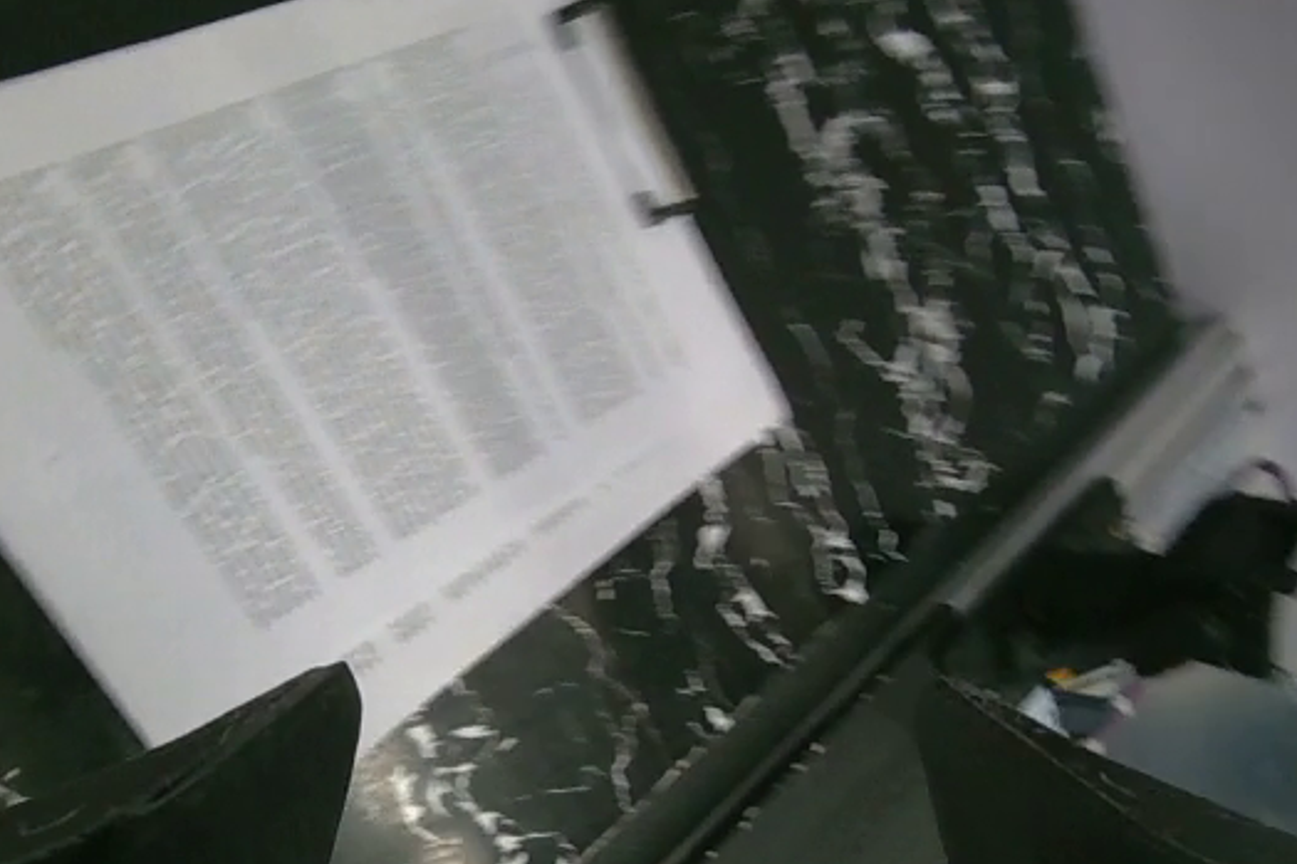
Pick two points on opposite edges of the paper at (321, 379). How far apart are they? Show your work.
Physical size ~ 24.3 cm
Opposite edges: (153, 42), (465, 667)
Size in the image = sqrt((465 - 153)**2 + (667 - 42)**2) = 699 px
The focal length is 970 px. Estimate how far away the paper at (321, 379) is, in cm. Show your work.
Depth = focal length * physical size / size in the image = 970 * 24.3 / 699 = 33.7 cm
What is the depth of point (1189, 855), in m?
0.080
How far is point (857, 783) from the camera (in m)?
0.499
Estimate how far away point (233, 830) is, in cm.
10.3
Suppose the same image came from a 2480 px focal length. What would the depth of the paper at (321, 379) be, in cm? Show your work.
Depth = focal length * physical size / size in the image = 2480 * 24.3 / 699 = 86.2 cm
